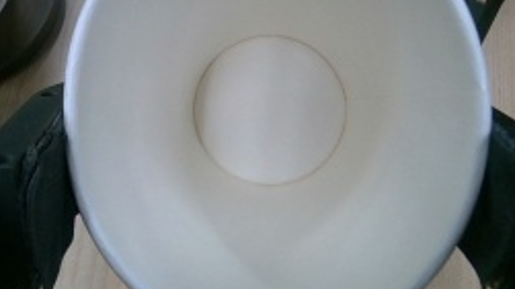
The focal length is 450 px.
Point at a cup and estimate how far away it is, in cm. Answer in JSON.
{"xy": [269, 111], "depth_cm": 12.7}
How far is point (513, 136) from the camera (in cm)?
7.6
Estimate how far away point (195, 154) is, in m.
0.122
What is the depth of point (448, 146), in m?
0.083
